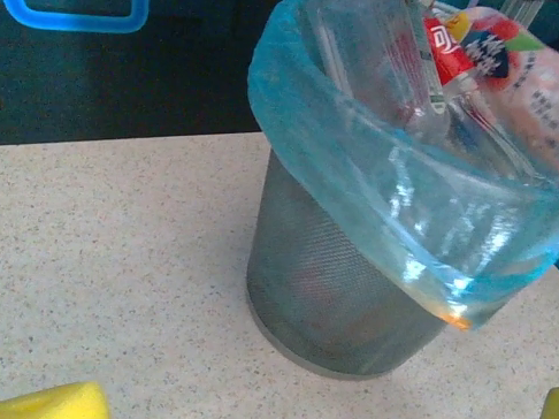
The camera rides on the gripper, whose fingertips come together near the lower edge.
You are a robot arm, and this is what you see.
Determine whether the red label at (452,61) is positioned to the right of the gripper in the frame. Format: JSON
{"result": true}
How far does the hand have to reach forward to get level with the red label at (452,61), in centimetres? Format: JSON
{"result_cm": 27.8}
